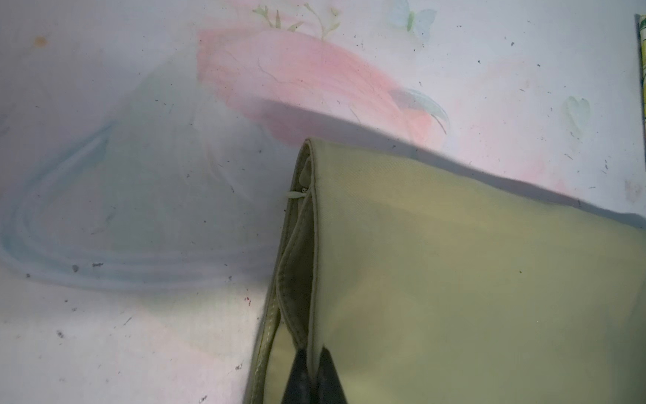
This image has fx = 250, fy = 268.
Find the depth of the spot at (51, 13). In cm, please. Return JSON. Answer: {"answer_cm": 12.4}
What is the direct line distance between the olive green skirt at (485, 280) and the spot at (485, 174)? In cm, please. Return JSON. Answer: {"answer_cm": 8.0}
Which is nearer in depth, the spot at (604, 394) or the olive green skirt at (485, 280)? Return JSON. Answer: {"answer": "olive green skirt at (485, 280)"}
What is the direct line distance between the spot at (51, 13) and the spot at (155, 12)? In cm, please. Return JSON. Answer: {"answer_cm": 4.7}
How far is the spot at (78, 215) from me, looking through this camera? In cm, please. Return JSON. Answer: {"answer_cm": 11.9}
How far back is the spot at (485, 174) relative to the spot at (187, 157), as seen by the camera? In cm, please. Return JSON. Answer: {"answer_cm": 7.5}
